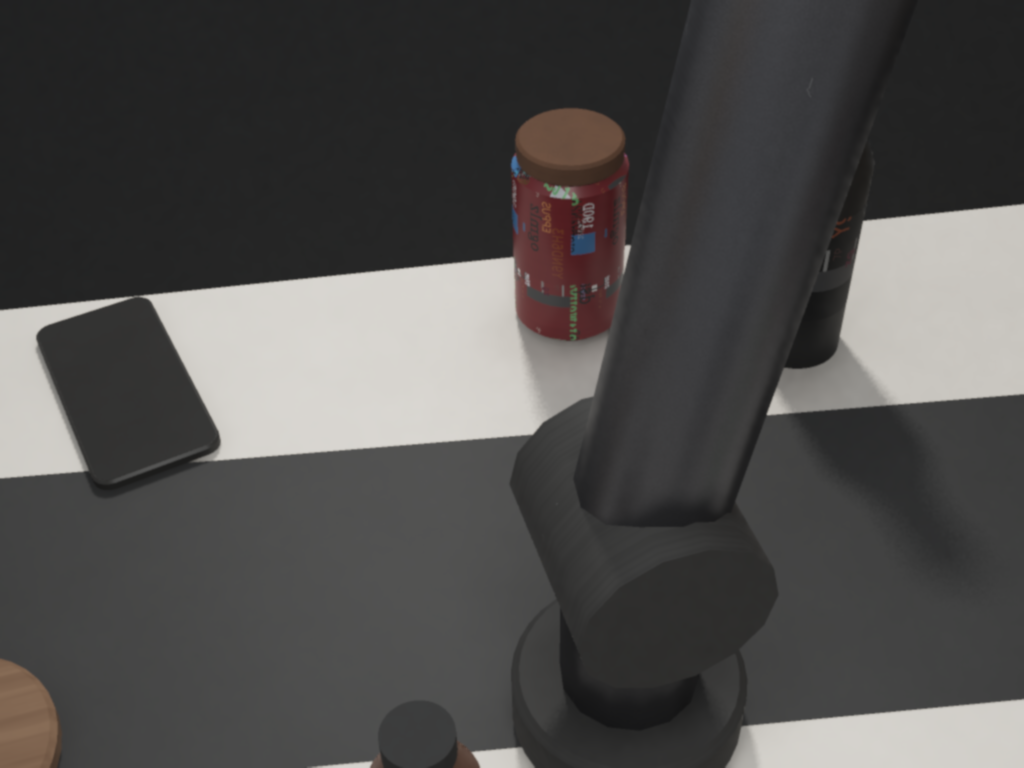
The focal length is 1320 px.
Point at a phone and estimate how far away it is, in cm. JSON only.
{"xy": [126, 393], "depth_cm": 81.6}
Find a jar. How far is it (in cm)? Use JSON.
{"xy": [569, 222], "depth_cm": 78.3}
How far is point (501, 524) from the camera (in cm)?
74.4
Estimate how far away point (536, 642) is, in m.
0.64
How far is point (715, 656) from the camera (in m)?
0.56
